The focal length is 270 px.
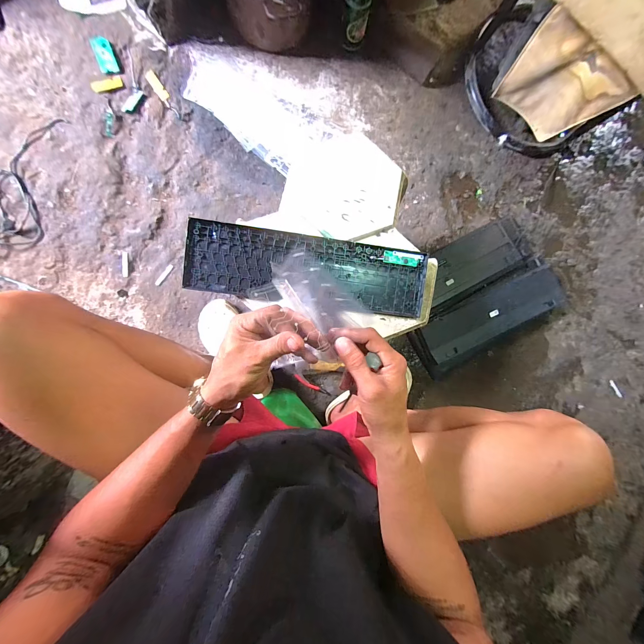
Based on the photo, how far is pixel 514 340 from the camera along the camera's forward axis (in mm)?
809

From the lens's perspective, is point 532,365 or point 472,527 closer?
point 472,527

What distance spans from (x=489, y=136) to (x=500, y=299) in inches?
19.11

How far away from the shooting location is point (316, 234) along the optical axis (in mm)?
506

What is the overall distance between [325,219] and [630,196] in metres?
1.048

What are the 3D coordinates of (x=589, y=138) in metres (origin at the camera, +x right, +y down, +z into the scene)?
(0.830, -0.569, 0.843)

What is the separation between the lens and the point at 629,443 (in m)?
0.837

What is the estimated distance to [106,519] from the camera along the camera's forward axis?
28.1cm

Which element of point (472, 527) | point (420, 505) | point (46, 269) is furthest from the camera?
point (46, 269)

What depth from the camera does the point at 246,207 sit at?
738mm

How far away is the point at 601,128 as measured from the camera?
0.851m

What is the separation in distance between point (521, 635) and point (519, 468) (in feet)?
2.980

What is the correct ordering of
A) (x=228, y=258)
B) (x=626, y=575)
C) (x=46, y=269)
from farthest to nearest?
(x=626, y=575), (x=46, y=269), (x=228, y=258)

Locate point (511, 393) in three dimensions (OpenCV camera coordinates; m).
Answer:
(0.564, 0.213, 0.808)

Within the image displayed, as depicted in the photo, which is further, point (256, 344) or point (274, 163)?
point (274, 163)

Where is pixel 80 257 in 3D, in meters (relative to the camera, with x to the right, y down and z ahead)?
(-0.594, -0.160, 0.668)

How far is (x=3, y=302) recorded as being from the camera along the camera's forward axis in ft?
0.901

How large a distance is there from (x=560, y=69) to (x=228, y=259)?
875 millimetres

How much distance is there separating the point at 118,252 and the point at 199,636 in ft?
2.491

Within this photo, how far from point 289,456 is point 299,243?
354 mm

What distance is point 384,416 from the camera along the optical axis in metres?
0.293

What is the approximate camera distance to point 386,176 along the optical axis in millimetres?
528

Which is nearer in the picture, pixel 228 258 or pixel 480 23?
pixel 228 258
